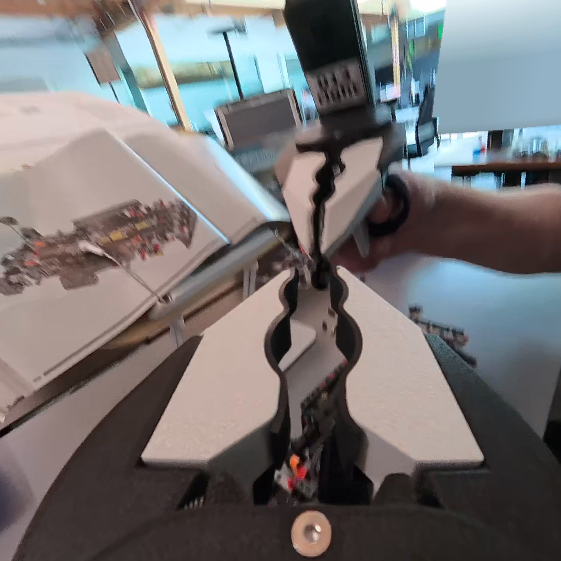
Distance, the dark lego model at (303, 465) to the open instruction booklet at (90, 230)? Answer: 30.7 cm
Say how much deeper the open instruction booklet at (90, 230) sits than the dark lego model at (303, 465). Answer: 7.4 cm
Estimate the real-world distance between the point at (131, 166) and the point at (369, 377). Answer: 40.0 cm
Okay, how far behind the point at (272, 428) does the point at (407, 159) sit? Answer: 304.4 cm
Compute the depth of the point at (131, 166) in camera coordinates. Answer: 40.0 cm
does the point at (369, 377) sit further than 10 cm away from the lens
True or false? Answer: False
